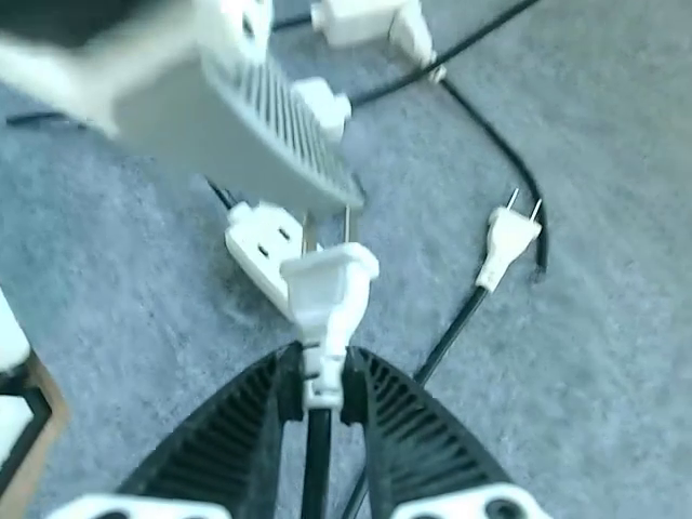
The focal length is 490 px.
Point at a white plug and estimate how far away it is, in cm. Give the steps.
Location: (330, 108)
Endpoints: (309, 78), (344, 126)
Size in pixels = √((344 - 309)² + (126 - 78)²) = 59 px
True size ≈ 3.0 cm
Distance from the camera = focal length · true size / size in pixels = 490 · 3.0 / 59 = 24.9 cm
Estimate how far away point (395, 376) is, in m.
0.11
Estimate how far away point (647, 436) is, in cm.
22.3
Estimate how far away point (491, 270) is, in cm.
23.3
